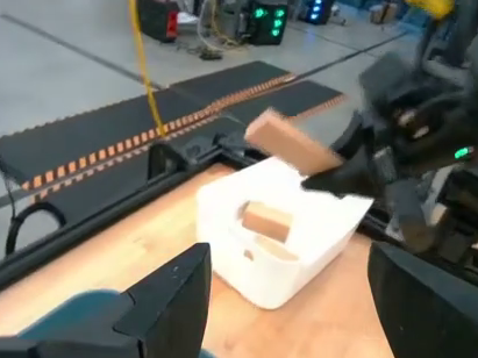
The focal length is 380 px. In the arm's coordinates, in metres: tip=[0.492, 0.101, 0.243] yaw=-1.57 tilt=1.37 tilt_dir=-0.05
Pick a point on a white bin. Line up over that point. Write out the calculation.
White bin: pixel (278, 271)
Going straight down, the gripper lands: below the picture
Offset right in the picture ≈ 0.049 m
Offset up in the picture ≈ 0.182 m
Picture right, in the arm's axes = (cos(yaw), sin(yaw)) = (cos(-1.57), sin(-1.57)) = (0.001, -1.000)
Picture up, in the arm's axes = (-sin(yaw), cos(yaw)) = (1.000, 0.001)
Move = offset right × picture right + offset up × picture up = 0.049 × (0.001, -1.000) + 0.182 × (1.000, 0.001) = (0.182, -0.049) m
New position = tip + move = (0.492, 0.101) + (0.182, -0.049) = (0.674, 0.052) m
Distance to move = √(0.182² + (-0.049)²) = 0.188 m
Lined up before the move (within 0.02 m)? 0.188 ≥ 0.02, so no
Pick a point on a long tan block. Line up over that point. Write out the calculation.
Long tan block: pixel (278, 134)
Going straight down, the gripper lands: below the picture
Offset right in the picture ≈ 0.020 m
Offset up in the picture ≈ 0.210 m
Picture right, in the arm's axes = (cos(yaw), sin(yaw)) = (cos(-1.57), sin(-1.57)) = (0.001, -1.000)
Picture up, in the arm's axes = (-sin(yaw), cos(yaw)) = (1.000, 0.001)
Move = offset right × picture right + offset up × picture up = 0.020 × (0.001, -1.000) + 0.210 × (1.000, 0.001) = (0.210, -0.020) m
New position = tip + move = (0.492, 0.101) + (0.210, -0.020) = (0.702, 0.081) m
Distance to move = √(0.210² + (-0.020)²) = 0.211 m
Lined up before the move (within 0.02 m)? 0.211 ≥ 0.02, so no
